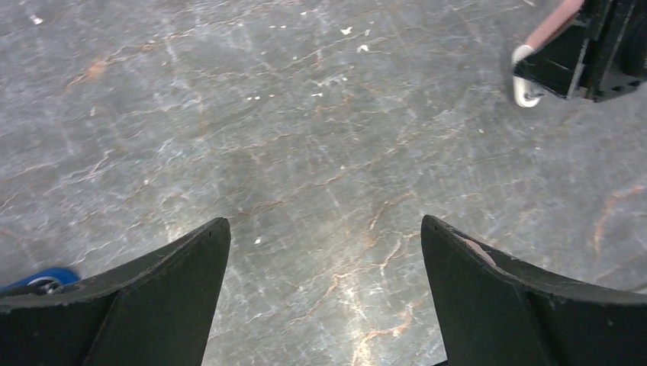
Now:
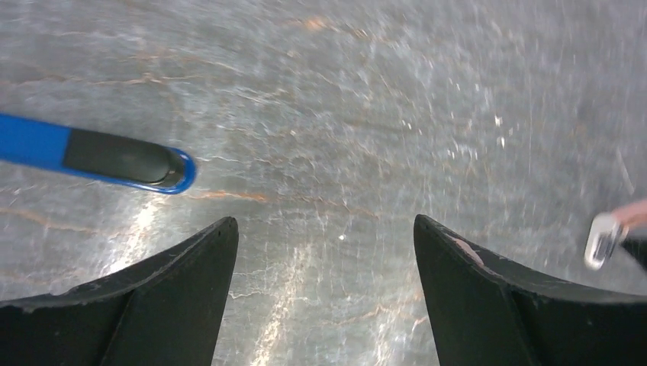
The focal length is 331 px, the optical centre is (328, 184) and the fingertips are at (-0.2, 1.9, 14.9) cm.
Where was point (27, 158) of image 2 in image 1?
out of view
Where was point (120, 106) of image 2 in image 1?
out of view
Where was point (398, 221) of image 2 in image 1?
[304, 190]
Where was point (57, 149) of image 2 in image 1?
out of view
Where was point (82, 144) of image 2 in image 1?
out of view
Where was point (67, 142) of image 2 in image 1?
out of view
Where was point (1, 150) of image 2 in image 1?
out of view
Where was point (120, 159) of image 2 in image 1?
out of view
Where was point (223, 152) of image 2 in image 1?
[92, 243]
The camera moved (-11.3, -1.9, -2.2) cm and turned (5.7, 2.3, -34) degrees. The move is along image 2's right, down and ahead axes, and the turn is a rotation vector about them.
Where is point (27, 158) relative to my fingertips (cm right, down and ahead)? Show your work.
In image 1: out of view, so can't triangulate
Depth by eye: about 20.0 cm
Right of the camera: about -18.4 cm
Down from the camera: about -1.6 cm
From the fingertips = (right, down, depth) - fingertips = (-18.4, -1.6, 20.0) - (-0.2, 1.9, 14.9) = (-18.2, -3.5, 5.1) cm
If I closed now, would that point be between the fingertips? no
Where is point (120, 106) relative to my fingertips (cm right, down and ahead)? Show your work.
In image 1: out of view, so can't triangulate
Depth by eye: about 25.3 cm
Right of the camera: about -16.1 cm
Down from the camera: about -6.0 cm
From the fingertips = (right, down, depth) - fingertips = (-16.1, -6.0, 25.3) - (-0.2, 1.9, 14.9) = (-15.9, -7.9, 10.4) cm
If I closed now, would that point be between the fingertips? no
